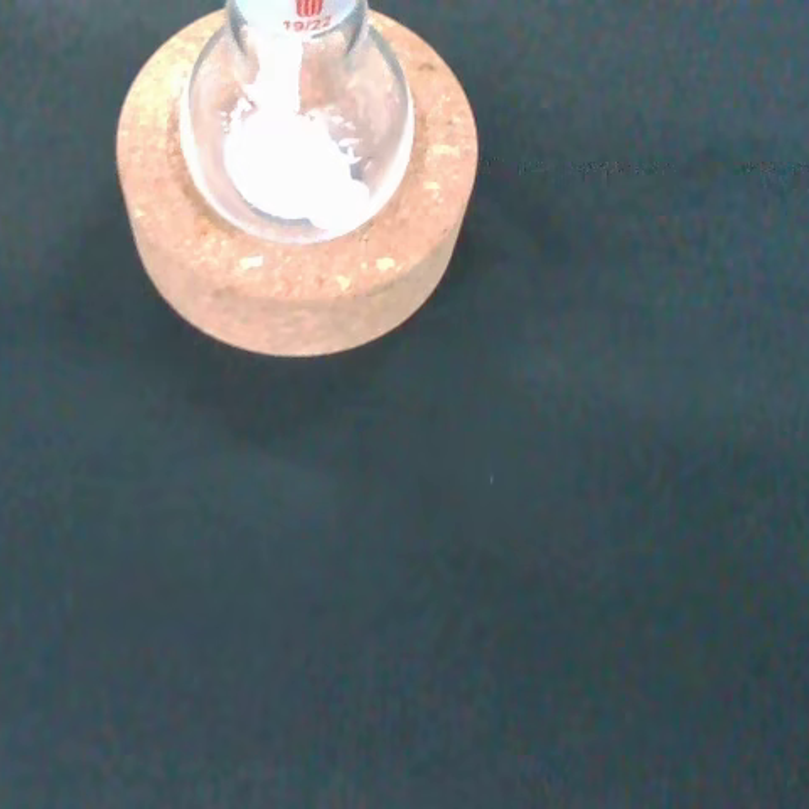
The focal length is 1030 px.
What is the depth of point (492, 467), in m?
0.227
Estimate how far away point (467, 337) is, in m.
0.239
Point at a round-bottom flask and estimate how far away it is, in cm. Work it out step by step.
Position in the image: (295, 118)
Edges: (181, 122), (413, 122)
Size in pixels = 413 − 181 = 232 px
Actual size ≈ 4.9 cm
Distance from the camera = focal length × actual size ÷ size in pixels = 1030 × 4.9 ÷ 232 = 21.8 cm
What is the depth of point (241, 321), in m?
0.224
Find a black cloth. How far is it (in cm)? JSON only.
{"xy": [506, 555], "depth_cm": 22.0}
